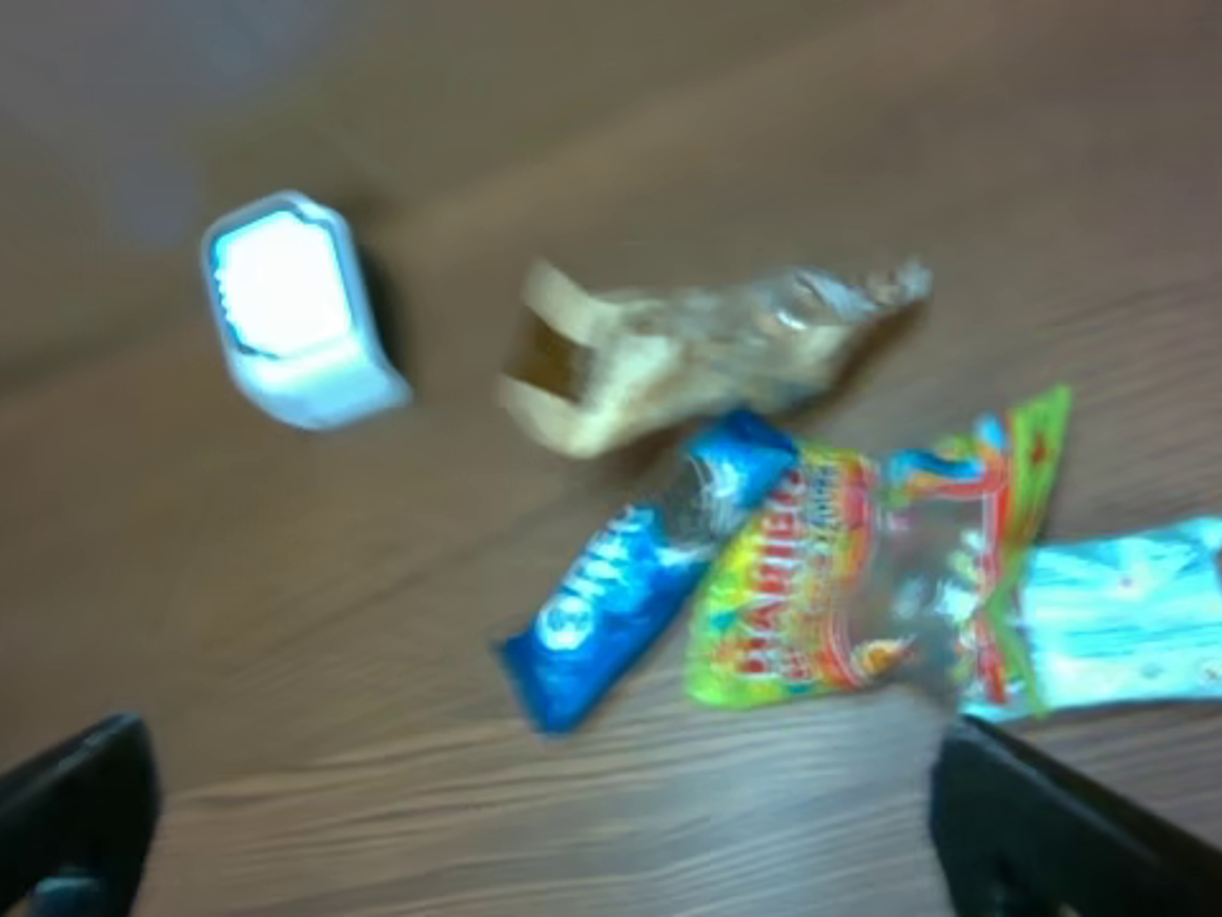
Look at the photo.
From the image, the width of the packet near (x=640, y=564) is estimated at 0.055 m.
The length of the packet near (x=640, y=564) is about 0.188 m.
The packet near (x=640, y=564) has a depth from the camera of 0.424 m.
